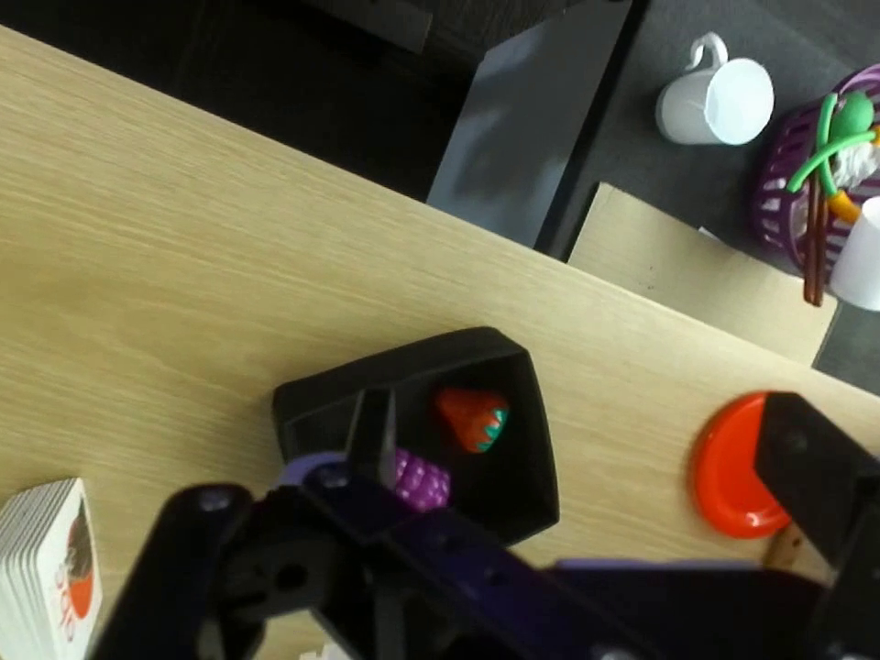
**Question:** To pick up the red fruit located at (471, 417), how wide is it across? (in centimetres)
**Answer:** 4.4 centimeters

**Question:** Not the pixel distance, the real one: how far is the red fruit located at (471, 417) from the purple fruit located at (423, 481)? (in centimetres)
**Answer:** 5.5 centimeters

